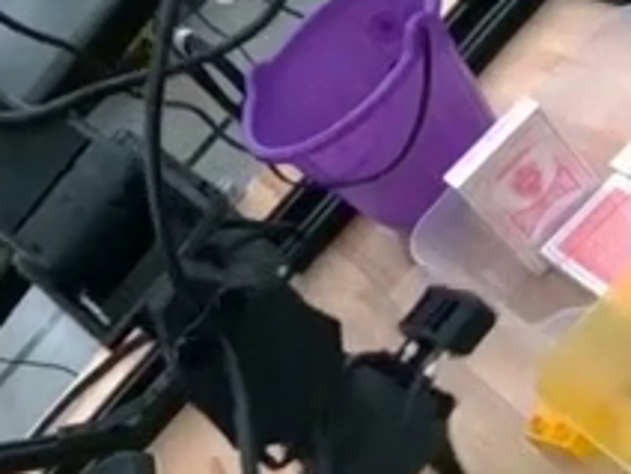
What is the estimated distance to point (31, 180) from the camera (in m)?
0.425

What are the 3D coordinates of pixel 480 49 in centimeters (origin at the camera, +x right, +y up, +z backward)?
(13.2, 14.9, -79.5)

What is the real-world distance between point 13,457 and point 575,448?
45.7 cm

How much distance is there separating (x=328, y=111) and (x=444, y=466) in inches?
13.14

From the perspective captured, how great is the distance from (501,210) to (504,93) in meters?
0.212

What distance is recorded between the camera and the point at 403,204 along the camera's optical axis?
670mm

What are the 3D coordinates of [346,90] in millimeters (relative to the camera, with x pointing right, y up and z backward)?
(23, 109, -748)

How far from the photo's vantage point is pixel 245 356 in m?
0.372

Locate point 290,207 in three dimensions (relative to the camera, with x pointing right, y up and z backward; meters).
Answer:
(-0.022, 0.024, -0.833)

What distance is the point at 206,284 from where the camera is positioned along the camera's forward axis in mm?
374

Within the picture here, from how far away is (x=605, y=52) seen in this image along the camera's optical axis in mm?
673

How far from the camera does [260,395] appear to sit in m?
0.377

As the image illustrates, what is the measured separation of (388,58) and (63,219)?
389 mm

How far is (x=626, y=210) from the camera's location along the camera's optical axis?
1.847 ft

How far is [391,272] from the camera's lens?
28.19 inches

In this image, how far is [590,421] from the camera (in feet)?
1.597

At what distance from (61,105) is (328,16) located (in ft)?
1.066
